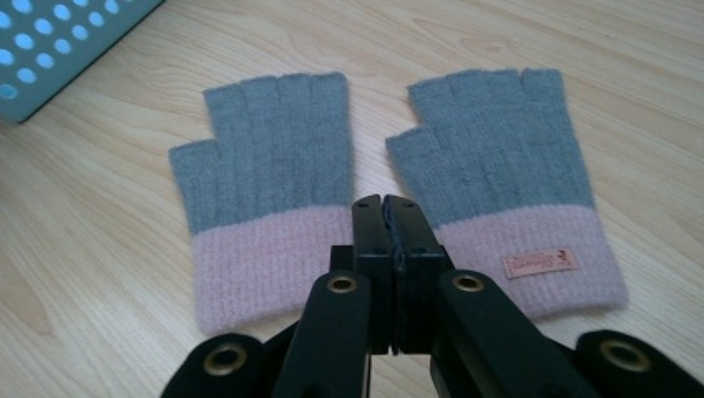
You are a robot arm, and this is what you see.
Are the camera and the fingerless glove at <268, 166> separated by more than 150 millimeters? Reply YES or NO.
YES
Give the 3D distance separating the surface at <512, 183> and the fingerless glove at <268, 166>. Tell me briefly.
Around 133 millimeters.
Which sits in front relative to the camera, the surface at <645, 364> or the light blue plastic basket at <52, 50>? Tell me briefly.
Going with the surface at <645, 364>.
